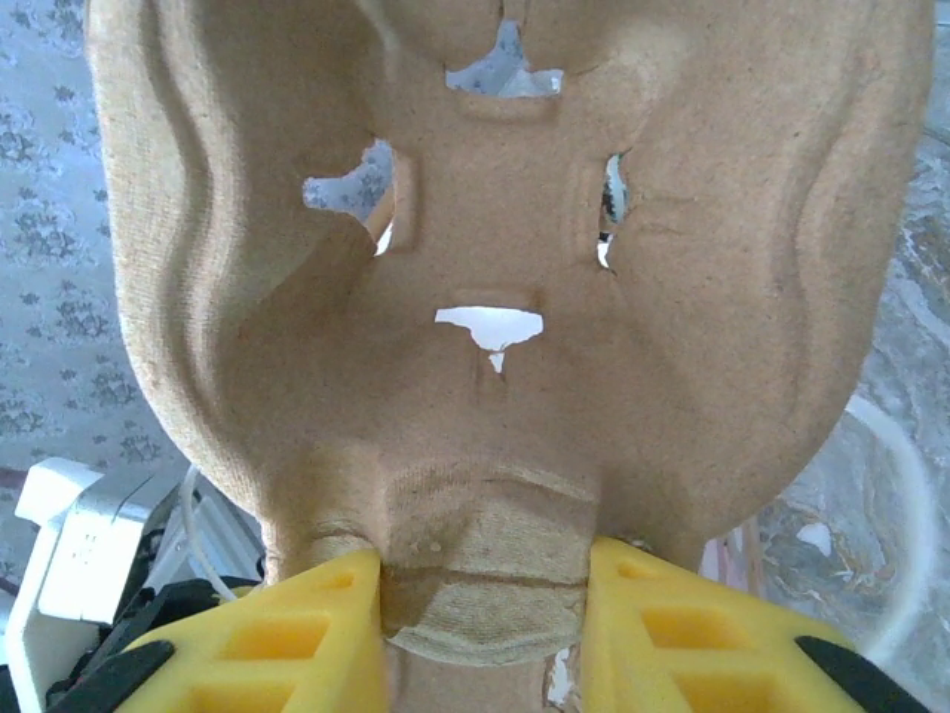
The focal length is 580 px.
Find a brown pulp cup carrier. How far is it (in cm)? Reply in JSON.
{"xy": [489, 253], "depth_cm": 11.1}
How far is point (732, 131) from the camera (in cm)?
8.1
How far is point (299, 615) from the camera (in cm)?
7.1
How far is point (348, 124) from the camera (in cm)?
9.5
